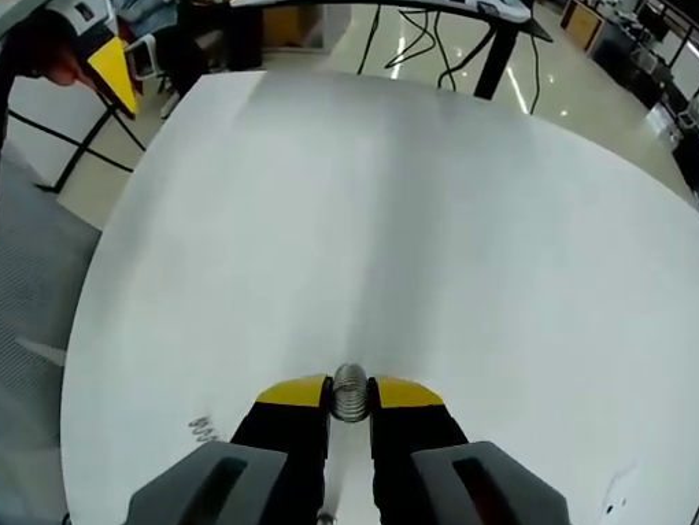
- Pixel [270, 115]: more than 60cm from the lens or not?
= no
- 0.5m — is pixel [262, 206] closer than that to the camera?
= yes
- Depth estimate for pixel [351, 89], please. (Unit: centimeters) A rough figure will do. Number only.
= 29
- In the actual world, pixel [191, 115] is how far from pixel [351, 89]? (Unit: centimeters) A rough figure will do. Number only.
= 20
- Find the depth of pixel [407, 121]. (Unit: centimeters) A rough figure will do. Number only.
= 28
